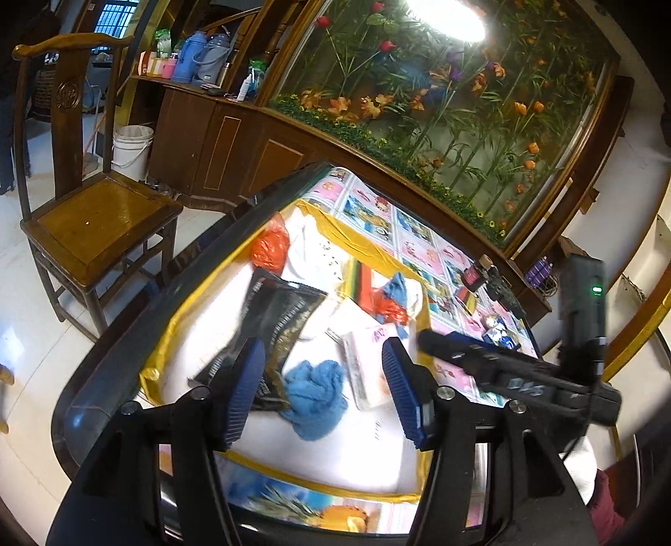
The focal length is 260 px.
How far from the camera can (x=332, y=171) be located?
0.66 meters

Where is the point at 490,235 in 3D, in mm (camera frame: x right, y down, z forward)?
(1061, -253, 1382)

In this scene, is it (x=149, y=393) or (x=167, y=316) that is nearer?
(x=149, y=393)

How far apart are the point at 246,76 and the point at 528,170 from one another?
1.78m

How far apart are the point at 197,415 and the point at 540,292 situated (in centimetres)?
203.6

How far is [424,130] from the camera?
118.9 cm

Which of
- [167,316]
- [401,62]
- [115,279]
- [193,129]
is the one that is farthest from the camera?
[193,129]

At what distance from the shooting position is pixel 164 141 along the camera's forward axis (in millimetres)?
1196

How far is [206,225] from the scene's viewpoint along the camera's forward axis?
1.39 meters

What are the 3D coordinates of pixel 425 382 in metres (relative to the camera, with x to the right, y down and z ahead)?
(0.037, 0.038, 0.082)

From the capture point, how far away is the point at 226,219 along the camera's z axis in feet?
1.09

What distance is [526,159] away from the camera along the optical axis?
3.577 ft

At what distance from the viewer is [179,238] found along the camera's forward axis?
1.21 m

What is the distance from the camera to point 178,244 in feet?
3.89

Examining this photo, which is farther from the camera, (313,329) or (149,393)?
(313,329)

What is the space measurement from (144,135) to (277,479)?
190.9 centimetres

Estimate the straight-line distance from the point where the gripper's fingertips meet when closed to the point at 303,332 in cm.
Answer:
9.2

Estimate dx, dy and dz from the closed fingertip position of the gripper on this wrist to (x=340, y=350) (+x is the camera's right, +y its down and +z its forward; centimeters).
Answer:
(1.8, 4.0, 12.4)

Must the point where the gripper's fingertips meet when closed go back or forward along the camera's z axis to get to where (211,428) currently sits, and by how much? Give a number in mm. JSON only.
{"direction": "back", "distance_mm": 68}

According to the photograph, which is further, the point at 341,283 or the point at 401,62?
the point at 401,62

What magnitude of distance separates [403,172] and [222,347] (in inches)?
55.10

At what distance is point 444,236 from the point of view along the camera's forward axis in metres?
0.78

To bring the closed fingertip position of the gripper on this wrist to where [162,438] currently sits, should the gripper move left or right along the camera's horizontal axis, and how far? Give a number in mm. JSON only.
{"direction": "left", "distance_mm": 52}

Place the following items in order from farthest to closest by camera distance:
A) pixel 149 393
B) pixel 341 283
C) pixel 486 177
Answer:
pixel 486 177 > pixel 341 283 > pixel 149 393

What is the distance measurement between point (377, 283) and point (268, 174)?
127.0cm

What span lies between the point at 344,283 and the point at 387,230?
0.30 metres

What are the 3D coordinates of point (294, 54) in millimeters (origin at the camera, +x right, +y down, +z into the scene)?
(-155, -1218, 1032)
